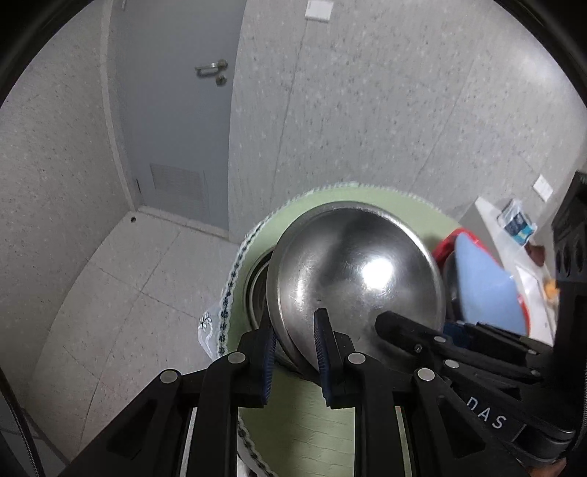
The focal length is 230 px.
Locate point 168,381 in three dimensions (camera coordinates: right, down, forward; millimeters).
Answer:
(-41, 40, 63)

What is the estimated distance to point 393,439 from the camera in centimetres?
4.3

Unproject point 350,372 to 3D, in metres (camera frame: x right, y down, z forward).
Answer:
(0.020, 0.038, 0.073)

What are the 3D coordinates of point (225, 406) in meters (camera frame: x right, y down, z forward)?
(-0.019, 0.041, 0.056)

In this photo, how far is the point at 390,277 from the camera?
17.5 cm

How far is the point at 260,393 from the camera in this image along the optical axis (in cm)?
6.9

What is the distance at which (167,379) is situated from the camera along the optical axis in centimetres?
6.4

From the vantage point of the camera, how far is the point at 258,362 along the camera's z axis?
0.081 m

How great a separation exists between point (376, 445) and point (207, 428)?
0.044 metres

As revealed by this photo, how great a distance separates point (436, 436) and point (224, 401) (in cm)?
6.2

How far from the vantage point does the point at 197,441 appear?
44 mm

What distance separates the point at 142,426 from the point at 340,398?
66 millimetres

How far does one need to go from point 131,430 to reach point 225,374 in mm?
38

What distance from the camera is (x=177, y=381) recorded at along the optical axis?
65mm

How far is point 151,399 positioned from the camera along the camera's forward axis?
54mm

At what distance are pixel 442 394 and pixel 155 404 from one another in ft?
0.302

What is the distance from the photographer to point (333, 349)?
0.281ft
